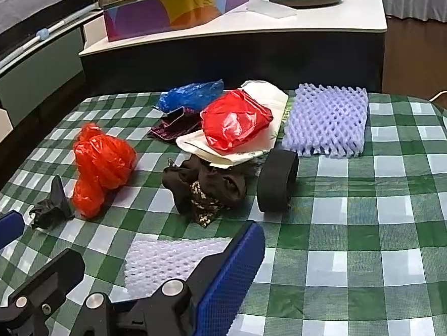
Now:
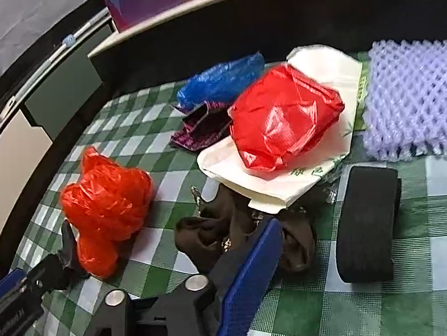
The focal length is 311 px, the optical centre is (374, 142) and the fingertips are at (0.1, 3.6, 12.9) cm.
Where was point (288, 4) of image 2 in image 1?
[245, 47]
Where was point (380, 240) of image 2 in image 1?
[282, 187]
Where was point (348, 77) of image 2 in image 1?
[278, 103]
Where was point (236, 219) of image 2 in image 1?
[203, 171]
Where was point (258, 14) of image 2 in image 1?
[224, 52]
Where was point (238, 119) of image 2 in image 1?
[207, 117]
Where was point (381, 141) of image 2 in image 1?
[292, 142]
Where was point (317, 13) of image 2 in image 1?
[265, 56]
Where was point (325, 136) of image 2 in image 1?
[259, 135]
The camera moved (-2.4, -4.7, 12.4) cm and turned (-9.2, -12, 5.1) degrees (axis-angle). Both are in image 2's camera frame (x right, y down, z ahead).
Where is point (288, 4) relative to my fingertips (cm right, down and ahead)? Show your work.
Match in image 1: (245, 47)
Lens distortion: too large to triangulate
Estimated depth ≈ 28.4 cm
Right of the camera ≈ -8.7 cm
Down from the camera ≈ -13.9 cm
Offset = (right, down, depth) - fingertips = (-8.7, -13.9, 28.4) - (0.1, 3.6, 12.9) = (-8.8, -17.5, 15.5) cm
Between the fingers? no
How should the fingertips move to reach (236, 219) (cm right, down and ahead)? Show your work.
Match in image 1: (203, 171)
Lens distortion: noticeable, but triangulation still works here
Without the rotation = (203, 171) rotated by (9.2, 12, -5.1) degrees = (281, 132)
Disparity in y = 132 - 219 = -87 px
Pixels from centre = 132 - 142 = -10 px
Depth = (focal length * move down - pixels from centre * move ahead) / disparity = (311 * (-4.7) - (-10) * 12.4) / (-87) = (-1461.7 - (-124)) / (-87) = -1337.7 / (-87) = 15.4 cm
Right of the camera ≈ -7.5 cm
Down from the camera ≈ 4.2 cm
Offset = (right, down, depth) - fingertips = (-7.5, 4.2, 15.4) - (0.1, 3.6, 12.9) = (-7.6, 0.6, 2.5) cm
Between the fingers? no
